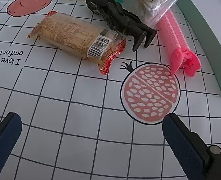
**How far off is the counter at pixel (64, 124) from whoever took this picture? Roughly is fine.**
About 14 cm

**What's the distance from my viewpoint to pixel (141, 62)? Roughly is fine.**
About 18 cm

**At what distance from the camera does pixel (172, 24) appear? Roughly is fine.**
About 18 cm

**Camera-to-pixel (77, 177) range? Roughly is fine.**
About 12 cm

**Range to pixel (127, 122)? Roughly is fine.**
About 15 cm

